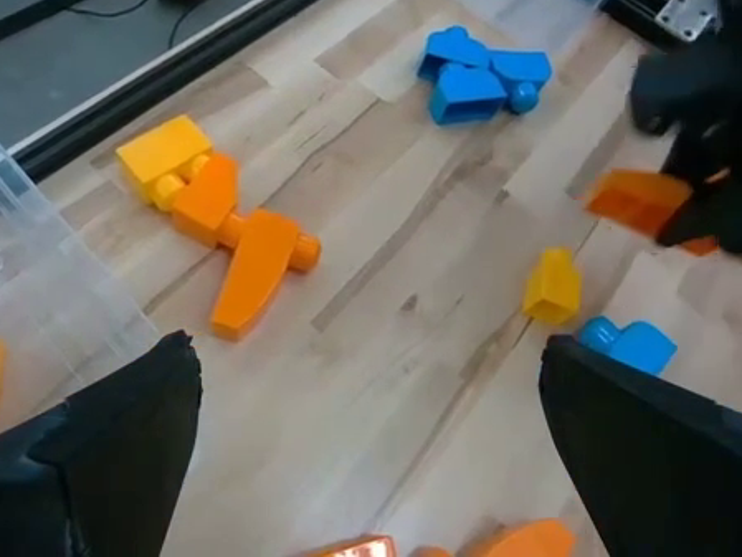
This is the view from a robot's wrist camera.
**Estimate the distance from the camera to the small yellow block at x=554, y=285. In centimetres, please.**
It's roughly 41.6 cm from the lens.

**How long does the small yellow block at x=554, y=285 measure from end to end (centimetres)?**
I'd put the small yellow block at x=554, y=285 at 6.0 cm.

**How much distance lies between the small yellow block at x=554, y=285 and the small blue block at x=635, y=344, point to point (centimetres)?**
Estimated: 7.4 cm.

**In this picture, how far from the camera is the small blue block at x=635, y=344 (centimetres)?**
The depth is 40.4 cm.

